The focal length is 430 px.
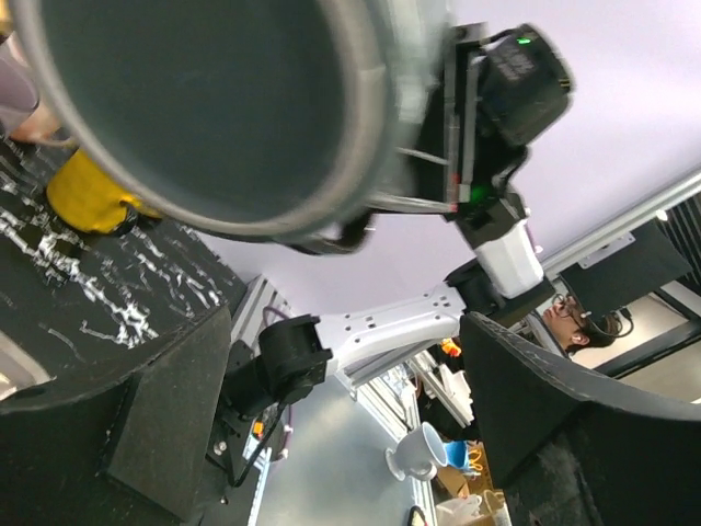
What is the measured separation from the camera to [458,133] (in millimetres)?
219

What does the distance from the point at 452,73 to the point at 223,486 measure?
1.500 feet

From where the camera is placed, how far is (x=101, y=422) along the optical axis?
71 mm

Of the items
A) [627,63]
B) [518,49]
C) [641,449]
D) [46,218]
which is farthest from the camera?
[627,63]

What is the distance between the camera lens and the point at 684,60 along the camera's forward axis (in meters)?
0.66

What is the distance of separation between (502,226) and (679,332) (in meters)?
4.99

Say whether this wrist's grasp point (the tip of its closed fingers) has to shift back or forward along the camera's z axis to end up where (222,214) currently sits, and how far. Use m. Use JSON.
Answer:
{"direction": "back", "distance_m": 0.052}

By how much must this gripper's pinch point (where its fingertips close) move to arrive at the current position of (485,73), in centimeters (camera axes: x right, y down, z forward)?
(8.8, -14.3, 12.2)

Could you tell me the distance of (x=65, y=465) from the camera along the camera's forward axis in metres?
0.06

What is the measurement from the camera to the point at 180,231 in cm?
67.6

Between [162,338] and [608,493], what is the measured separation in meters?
0.10

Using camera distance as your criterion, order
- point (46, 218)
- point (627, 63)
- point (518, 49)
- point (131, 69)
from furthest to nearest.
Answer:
point (627, 63), point (46, 218), point (518, 49), point (131, 69)

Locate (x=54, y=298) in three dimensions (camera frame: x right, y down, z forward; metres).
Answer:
(-0.296, 0.031, 0.420)

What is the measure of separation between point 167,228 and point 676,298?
4.75m

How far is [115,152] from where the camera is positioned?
0.292ft

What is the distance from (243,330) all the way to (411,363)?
696 mm

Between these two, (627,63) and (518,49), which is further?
(627,63)

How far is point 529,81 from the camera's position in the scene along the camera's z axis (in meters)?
0.27

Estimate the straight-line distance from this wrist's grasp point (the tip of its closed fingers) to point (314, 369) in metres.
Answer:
0.35

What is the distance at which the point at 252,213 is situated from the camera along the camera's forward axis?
0.10m

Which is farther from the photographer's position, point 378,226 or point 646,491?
point 378,226

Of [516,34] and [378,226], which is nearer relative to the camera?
[516,34]

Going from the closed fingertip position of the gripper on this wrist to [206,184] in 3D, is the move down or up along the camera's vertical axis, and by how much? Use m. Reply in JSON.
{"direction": "up", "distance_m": 0.037}

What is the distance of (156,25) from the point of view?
75mm

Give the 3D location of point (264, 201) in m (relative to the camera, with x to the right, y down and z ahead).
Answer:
(-0.019, -0.014, 0.094)

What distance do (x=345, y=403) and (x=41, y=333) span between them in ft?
1.79

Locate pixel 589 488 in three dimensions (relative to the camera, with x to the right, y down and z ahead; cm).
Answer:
(4.0, 3.7, 7.1)
